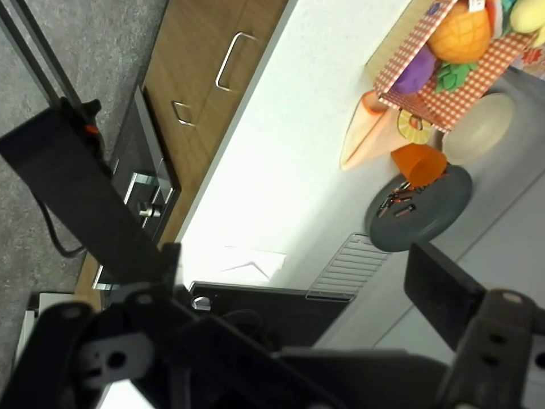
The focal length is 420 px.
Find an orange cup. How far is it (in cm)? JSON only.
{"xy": [419, 165], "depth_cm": 75.2}
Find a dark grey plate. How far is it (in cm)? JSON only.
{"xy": [451, 207], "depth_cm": 88.0}
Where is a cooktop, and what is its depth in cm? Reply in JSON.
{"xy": [266, 309], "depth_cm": 101.4}
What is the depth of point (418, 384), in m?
0.086
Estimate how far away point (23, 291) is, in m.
1.981
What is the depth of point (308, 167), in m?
0.781
